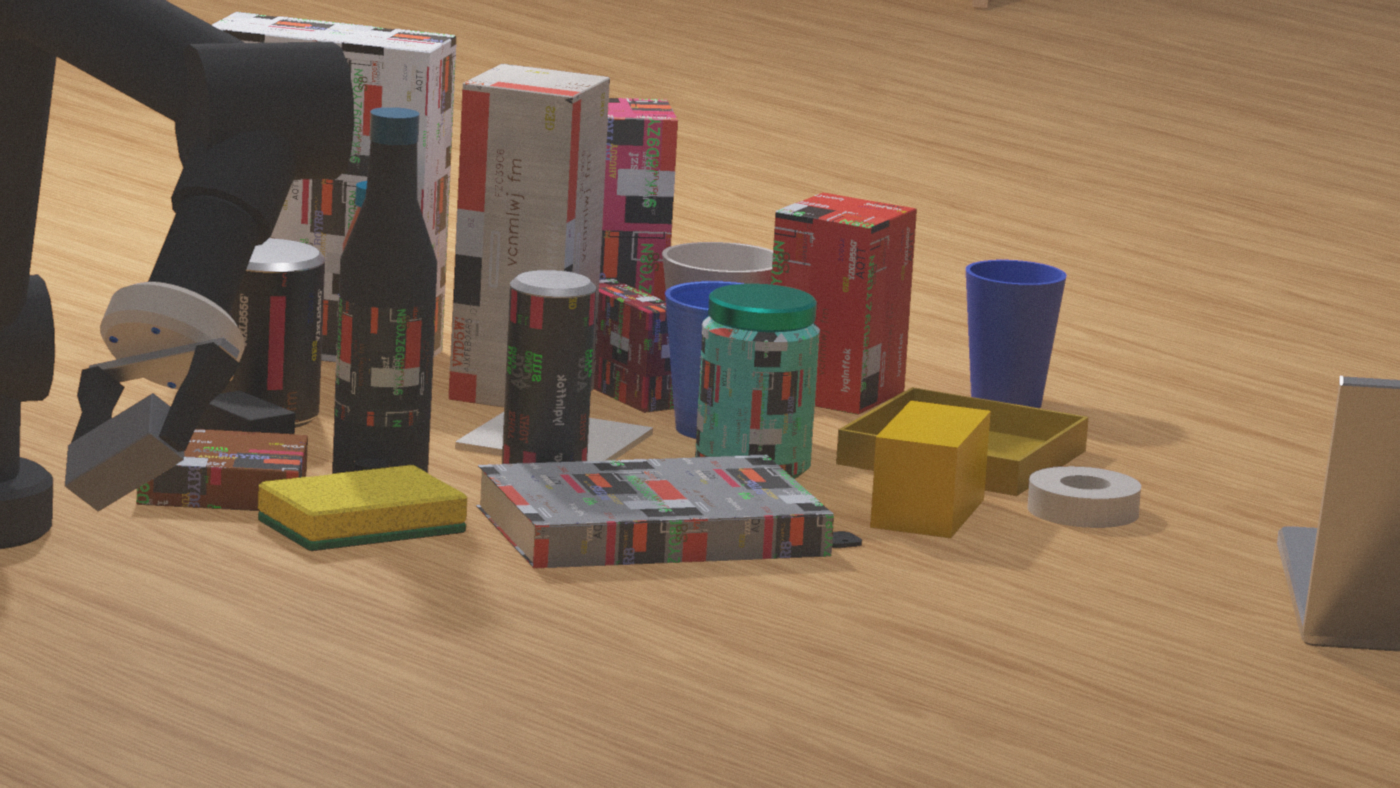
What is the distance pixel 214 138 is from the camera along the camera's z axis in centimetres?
278.3

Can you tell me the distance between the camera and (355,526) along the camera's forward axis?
3.088 metres

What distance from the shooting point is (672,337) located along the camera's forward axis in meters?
3.352

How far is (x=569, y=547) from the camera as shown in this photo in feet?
10.080

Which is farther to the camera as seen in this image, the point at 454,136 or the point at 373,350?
the point at 454,136

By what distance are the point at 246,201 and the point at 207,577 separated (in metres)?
0.325

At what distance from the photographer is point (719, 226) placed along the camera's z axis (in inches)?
154.97

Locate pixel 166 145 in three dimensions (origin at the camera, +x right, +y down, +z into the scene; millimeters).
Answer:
(-420, -196, 4096)

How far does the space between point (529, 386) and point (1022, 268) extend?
450mm

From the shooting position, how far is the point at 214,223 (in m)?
2.766

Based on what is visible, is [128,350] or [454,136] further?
[454,136]

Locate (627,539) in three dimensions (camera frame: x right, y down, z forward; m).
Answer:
(-0.043, 0.086, 3.082)

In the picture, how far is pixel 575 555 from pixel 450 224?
0.856 metres

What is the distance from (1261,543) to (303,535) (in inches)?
23.37

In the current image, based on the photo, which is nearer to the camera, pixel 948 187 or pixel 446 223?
pixel 446 223

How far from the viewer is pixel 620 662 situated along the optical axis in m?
2.908

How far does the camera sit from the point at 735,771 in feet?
8.997
